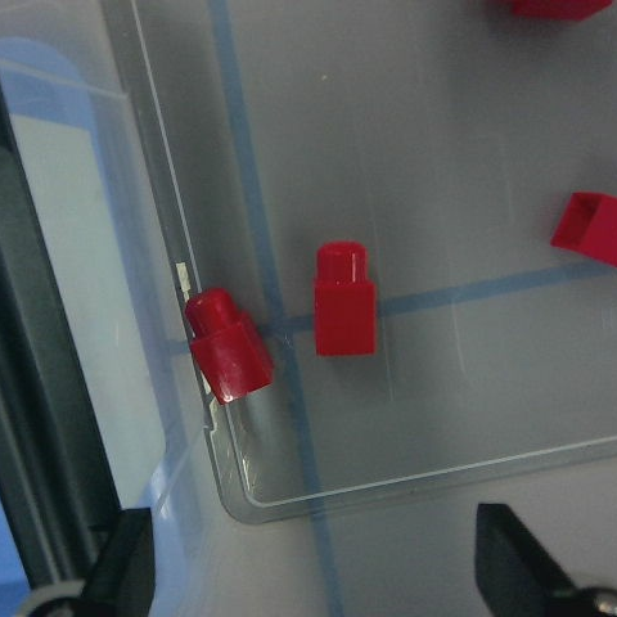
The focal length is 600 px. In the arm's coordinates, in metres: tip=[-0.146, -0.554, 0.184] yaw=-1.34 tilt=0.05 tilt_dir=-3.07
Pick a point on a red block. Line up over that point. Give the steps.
Red block: at (343, 289)
Where the gripper would land: (291, 355)
Gap right in the image ≈ 0.026 m
Gap up in the image ≈ 0.044 m
Image right, in the arm's axes = (cos(yaw), sin(yaw)) = (cos(-1.34), sin(-1.34)) = (0.229, -0.973)
Image up, in the arm's axes = (-sin(yaw), cos(yaw)) = (0.973, 0.229)
Move = gap right × image right + gap up × image up = 0.026 × (0.229, -0.973) + 0.044 × (0.973, 0.229) = (0.049, -0.015) m
Goal = tip + move = (-0.146, -0.554) + (0.049, -0.015) = (-0.097, -0.569) m
Distance to move = √(0.049² + (-0.015)²) = 0.051 m
Already lined up (within 0.02 m)? 0.051 ≥ 0.02, so no
